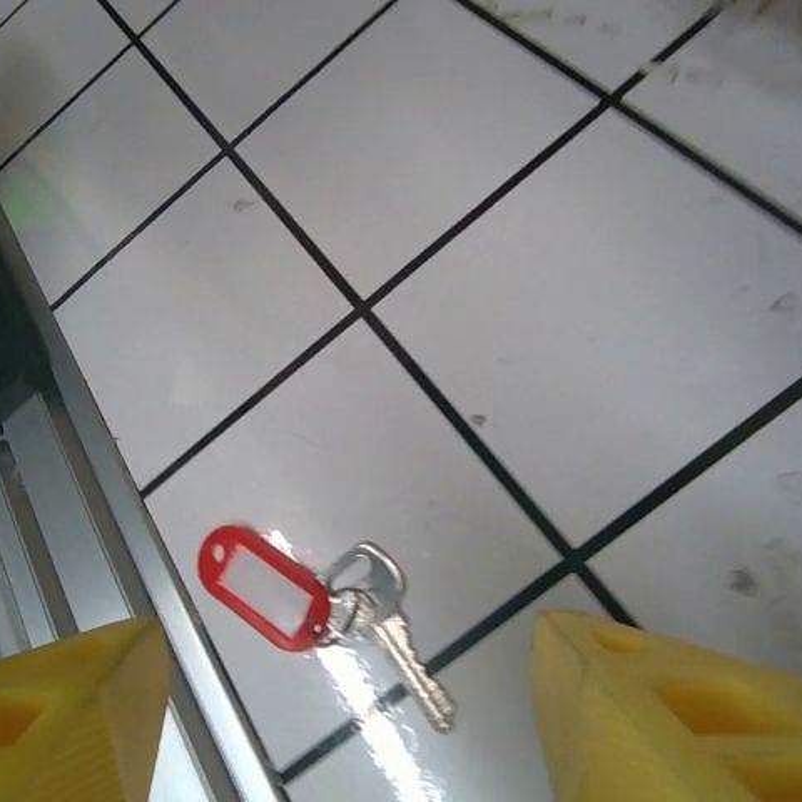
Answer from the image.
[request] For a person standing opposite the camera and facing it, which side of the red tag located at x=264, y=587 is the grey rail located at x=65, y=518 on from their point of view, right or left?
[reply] Right
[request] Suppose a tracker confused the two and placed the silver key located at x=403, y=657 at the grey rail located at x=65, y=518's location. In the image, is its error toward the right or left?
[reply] Left
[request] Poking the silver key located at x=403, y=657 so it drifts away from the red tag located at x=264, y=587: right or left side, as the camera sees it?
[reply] Left
